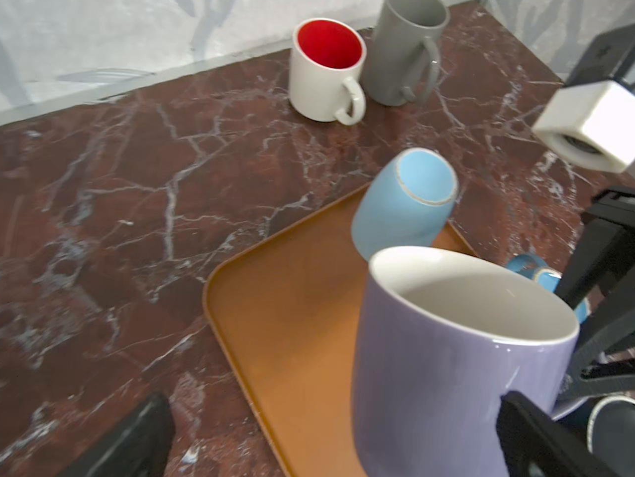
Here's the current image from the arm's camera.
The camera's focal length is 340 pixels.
> Which of the grey mug at pixel (385,79) and the white-dotted blue ceramic mug at pixel (408,201) is the more distant one from the gripper's fingertips?
the grey mug
> From the viewpoint of the camera, is the white-dotted blue ceramic mug at pixel (408,201) to the right or left of the orange tray at pixel (282,294)?
right
> is the orange tray at pixel (282,294) down or up from the white-dotted blue ceramic mug at pixel (408,201) in the photo? one word answer
down
